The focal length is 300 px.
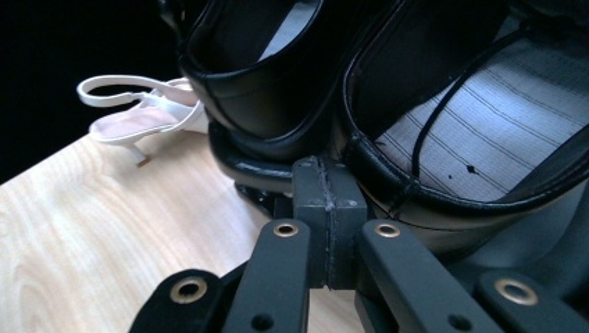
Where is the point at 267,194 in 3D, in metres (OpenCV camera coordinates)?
(-0.028, 0.030, 0.320)

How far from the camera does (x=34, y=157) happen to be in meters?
0.477

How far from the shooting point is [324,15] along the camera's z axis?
15.9cm

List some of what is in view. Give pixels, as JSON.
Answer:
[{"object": "black leather shoes", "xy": [445, 132]}]

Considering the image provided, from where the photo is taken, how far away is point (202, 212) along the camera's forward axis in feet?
1.086

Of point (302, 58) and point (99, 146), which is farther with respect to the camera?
point (99, 146)

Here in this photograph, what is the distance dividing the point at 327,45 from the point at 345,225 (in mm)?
123

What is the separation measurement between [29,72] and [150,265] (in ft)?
1.356

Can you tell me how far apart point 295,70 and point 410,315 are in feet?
0.447

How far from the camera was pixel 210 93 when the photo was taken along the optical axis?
0.522 feet

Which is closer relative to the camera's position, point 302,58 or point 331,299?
point 302,58

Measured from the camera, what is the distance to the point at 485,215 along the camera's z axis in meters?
0.086

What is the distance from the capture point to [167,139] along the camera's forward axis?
0.409 metres

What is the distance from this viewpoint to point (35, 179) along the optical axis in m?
0.395

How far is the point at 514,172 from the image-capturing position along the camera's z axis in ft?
0.562

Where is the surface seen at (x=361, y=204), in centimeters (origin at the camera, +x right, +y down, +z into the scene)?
(1.9, 1.1, 8.3)

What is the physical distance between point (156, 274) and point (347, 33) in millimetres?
275

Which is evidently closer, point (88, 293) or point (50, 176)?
point (88, 293)
